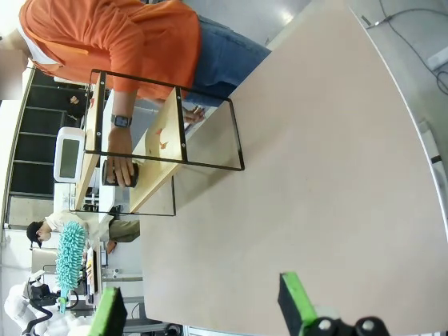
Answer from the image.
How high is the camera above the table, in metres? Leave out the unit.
0.407
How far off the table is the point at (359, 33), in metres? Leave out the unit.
0.000
